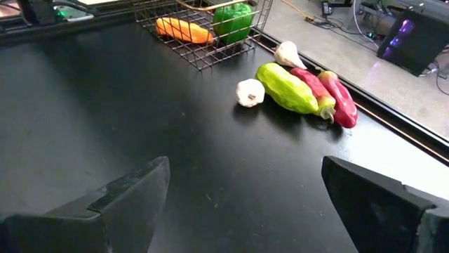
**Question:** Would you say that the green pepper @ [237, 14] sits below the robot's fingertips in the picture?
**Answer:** no

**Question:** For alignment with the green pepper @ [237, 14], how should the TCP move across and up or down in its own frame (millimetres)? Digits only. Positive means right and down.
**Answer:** (6, -106)

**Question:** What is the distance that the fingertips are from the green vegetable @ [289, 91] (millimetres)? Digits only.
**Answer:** 270

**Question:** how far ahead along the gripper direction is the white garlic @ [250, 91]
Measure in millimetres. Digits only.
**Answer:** 253

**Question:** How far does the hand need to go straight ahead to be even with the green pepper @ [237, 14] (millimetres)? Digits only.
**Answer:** 399

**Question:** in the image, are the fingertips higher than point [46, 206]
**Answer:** yes

